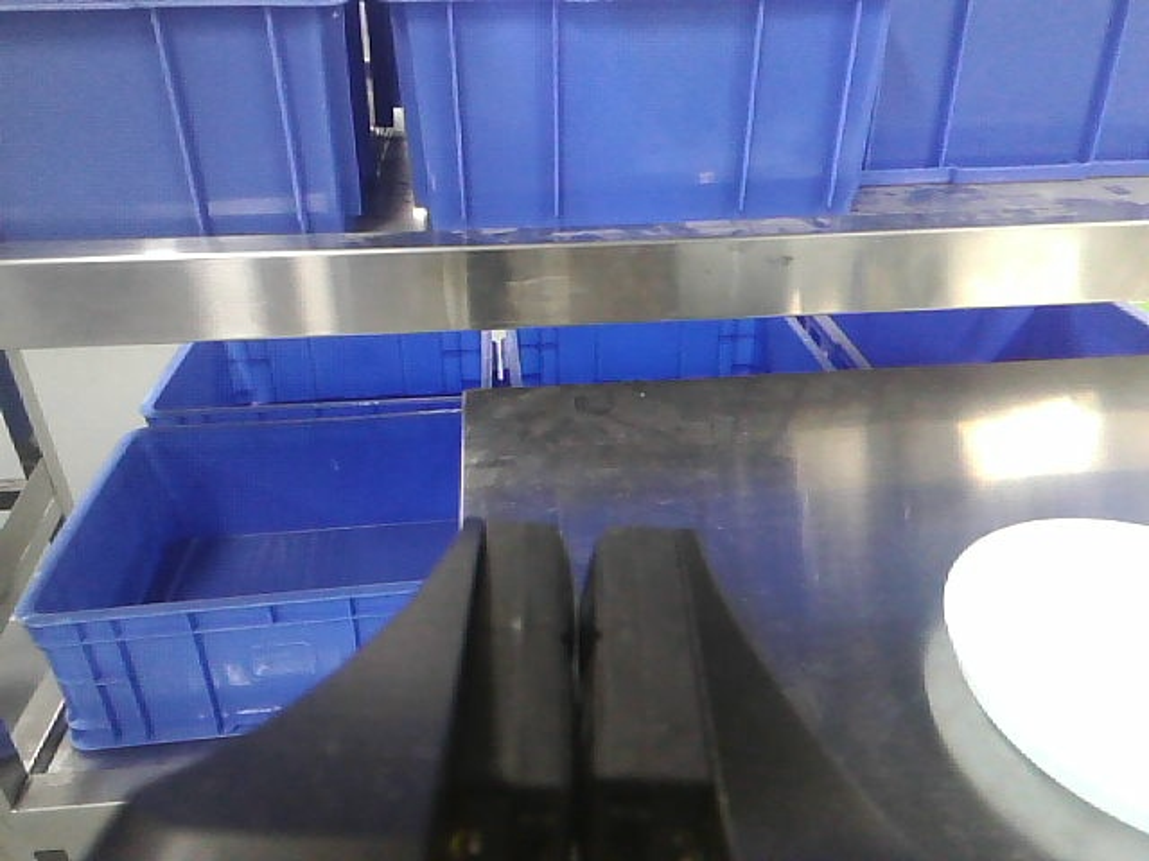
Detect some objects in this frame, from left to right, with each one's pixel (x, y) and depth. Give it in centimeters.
blue plastic crate: [121, 117], 56.8 cm
blue plastic crate: [210, 576], 110.5 cm
blue plastic crate: [324, 377], 143.5 cm
blue plastic crate: [519, 112], 59.9 cm
blue plastic crate: [738, 347], 141.5 cm
blue plastic crate: [964, 336], 133.0 cm
blue plastic crate: [972, 90], 71.9 cm
white plate: [1047, 621], 41.5 cm
stainless steel shelf: [1081, 241], 60.3 cm

